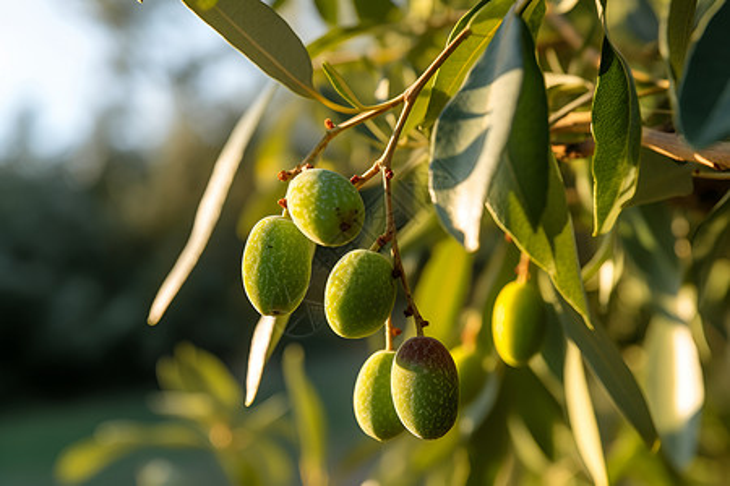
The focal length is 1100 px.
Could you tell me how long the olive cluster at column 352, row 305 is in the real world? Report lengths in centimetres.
approximately 7 cm
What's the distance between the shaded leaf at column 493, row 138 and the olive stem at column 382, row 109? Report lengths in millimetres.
approximately 62 mm
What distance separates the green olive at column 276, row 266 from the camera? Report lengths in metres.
approximately 0.25 m
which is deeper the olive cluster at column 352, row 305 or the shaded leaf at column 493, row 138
the olive cluster
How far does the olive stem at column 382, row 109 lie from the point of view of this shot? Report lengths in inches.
approximately 10 in
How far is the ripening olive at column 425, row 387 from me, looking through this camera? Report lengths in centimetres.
approximately 25 cm
